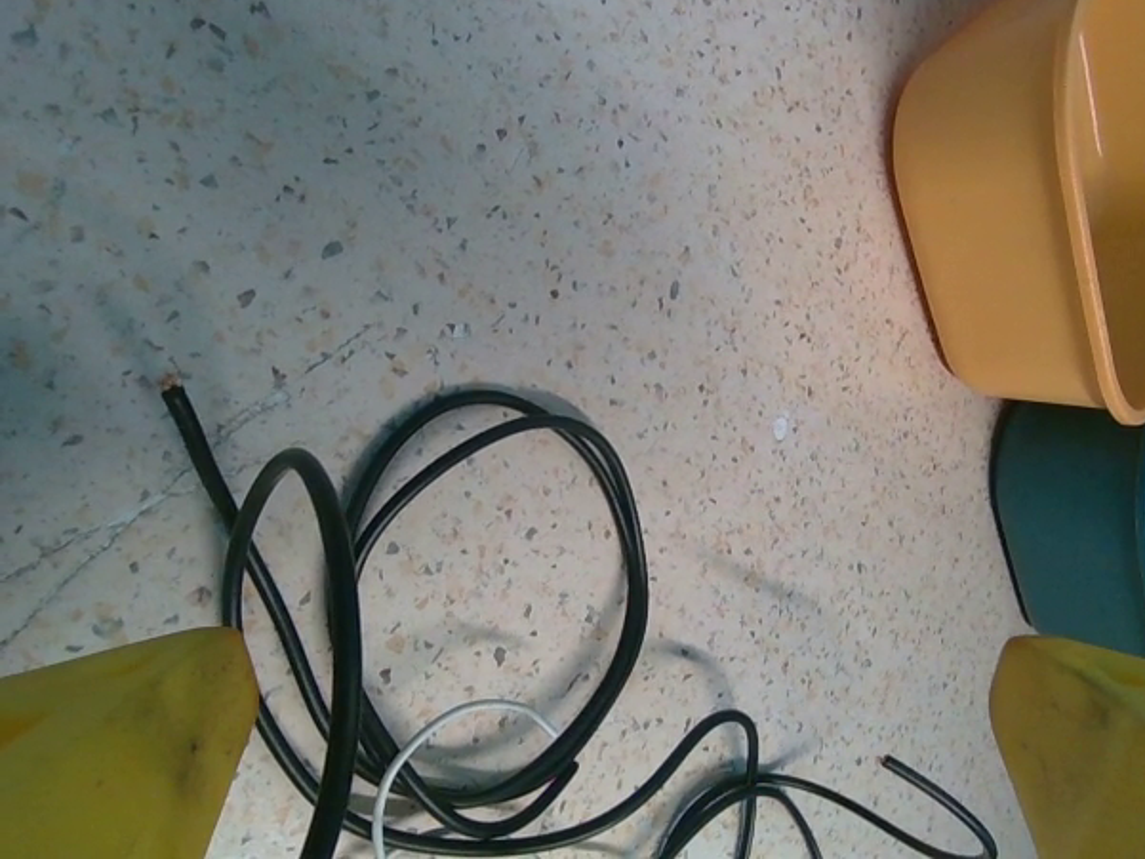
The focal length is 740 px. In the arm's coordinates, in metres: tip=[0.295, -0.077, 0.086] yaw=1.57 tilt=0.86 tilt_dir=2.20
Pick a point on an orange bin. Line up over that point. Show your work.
Orange bin: at (1056, 134)
Spot straight below the gripper: (363, 568)
Error right in the picture ≈ 0.183 m
Error up in the picture ≈ 0.113 m
Picture right, in the arm's axes = (cos(yaw), sin(yaw)) = (cos(1.57), sin(1.57)) = (0.001, 1.000)
Picture up, in the arm's axes = (-sin(yaw), cos(yaw)) = (-1.000, 0.001)
Move = error right × picture right + error up × picture up = 0.183 × (0.001, 1.000) + 0.113 × (-1.000, 0.001) = (-0.113, 0.183) m
Target = tip + move = (0.295, -0.077) + (-0.113, 0.183) = (0.182, 0.106) m
Distance to move = √((-0.113)² + 0.183²) = 0.215 m
Lined up to begin with (within 0.02 m)? 0.215 ≥ 0.02, so no
